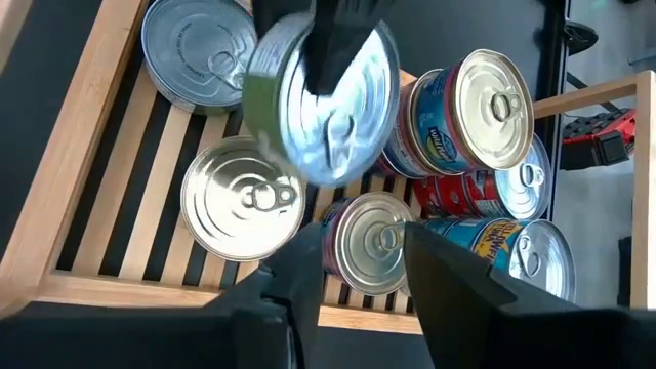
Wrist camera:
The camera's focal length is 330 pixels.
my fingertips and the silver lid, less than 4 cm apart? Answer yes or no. No.
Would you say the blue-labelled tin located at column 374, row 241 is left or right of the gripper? right
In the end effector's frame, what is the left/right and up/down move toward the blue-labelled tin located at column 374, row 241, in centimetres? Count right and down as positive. (3.0, 8.9)
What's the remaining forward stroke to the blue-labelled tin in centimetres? 15.4
